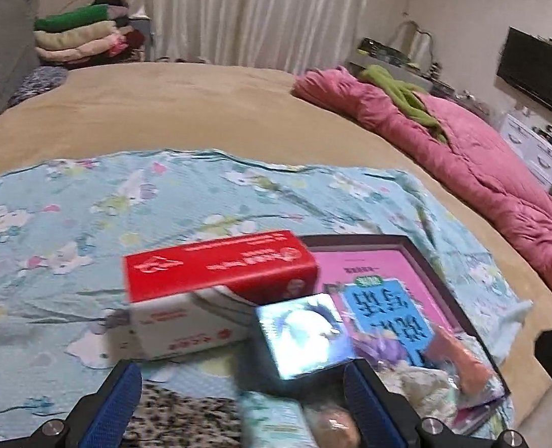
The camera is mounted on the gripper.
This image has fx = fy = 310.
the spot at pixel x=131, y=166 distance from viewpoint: 0.52 meters.
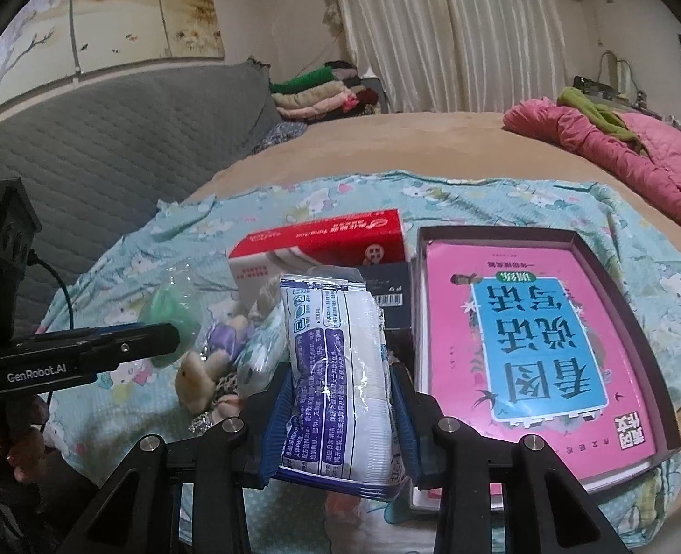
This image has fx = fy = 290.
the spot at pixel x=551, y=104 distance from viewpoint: 0.76 meters.
